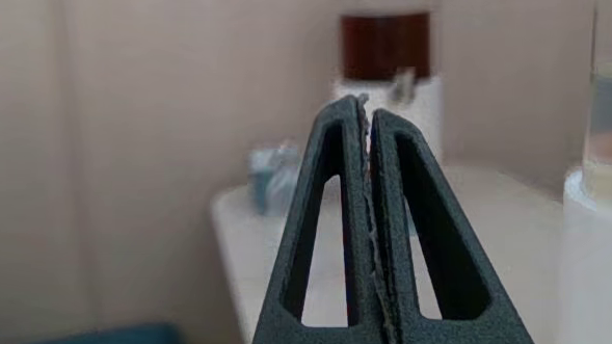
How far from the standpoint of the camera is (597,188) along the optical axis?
56.5cm

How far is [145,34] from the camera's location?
54.10 inches

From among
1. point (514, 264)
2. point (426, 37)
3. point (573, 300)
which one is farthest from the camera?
point (426, 37)

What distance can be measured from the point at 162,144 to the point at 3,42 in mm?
373

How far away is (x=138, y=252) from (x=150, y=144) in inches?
9.53

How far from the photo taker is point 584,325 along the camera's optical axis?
584 millimetres

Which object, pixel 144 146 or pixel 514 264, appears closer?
pixel 514 264

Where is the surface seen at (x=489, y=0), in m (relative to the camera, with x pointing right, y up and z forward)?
(0.425, 0.399, 1.566)

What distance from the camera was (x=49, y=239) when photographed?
1.426 metres

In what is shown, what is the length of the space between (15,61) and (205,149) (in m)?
0.421

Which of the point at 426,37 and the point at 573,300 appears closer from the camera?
the point at 573,300

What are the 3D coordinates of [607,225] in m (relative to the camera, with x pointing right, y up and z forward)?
(0.241, -0.043, 0.547)

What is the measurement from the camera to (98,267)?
147.3 cm

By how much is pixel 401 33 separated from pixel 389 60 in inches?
2.11

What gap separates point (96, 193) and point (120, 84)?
0.239m

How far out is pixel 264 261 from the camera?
1064 mm

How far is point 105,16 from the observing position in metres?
1.340

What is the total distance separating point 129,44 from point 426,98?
0.609 m

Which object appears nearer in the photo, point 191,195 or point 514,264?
point 514,264

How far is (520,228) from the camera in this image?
114.8 cm

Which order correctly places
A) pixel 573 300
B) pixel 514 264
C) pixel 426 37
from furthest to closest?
pixel 426 37 > pixel 514 264 > pixel 573 300

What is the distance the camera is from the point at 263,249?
3.611 feet

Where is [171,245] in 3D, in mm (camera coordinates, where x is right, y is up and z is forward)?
(-302, -164, 1508)
